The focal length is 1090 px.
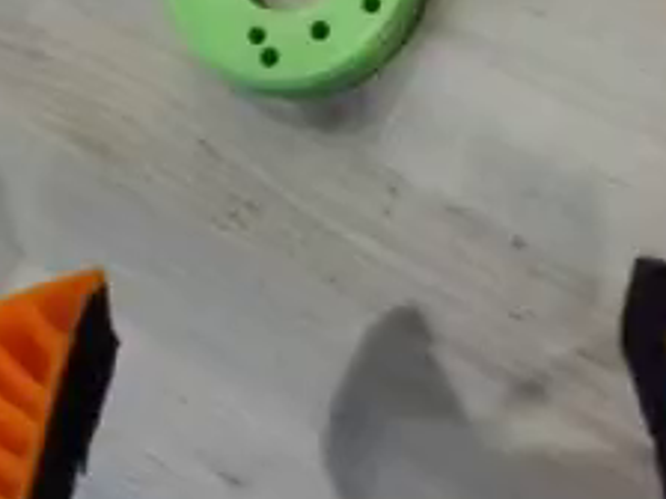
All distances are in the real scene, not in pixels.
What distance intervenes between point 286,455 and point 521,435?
0.080 metres

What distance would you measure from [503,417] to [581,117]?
101 mm

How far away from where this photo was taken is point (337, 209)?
0.372 meters

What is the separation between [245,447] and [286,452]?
0.049 feet

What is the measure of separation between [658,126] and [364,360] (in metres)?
0.122

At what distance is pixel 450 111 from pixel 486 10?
3.6 cm

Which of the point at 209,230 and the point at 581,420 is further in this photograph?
the point at 209,230

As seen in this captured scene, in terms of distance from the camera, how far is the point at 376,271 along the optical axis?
36.6 cm

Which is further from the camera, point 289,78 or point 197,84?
point 197,84

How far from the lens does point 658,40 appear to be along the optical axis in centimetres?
34.8

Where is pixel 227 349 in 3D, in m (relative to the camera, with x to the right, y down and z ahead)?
(-0.037, 0.035, 0.378)

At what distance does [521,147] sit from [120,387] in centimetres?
16.3

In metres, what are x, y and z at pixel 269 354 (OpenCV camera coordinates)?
(-0.022, 0.036, 0.374)

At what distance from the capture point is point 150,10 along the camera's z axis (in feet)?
1.296

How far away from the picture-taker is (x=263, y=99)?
0.381m

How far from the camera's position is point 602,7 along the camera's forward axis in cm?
35.4

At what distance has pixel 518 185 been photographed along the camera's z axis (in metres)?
0.357

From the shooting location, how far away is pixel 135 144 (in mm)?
393

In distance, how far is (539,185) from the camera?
0.355 meters

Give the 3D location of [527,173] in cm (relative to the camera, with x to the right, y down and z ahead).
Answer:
(6.4, -2.5, 35.6)
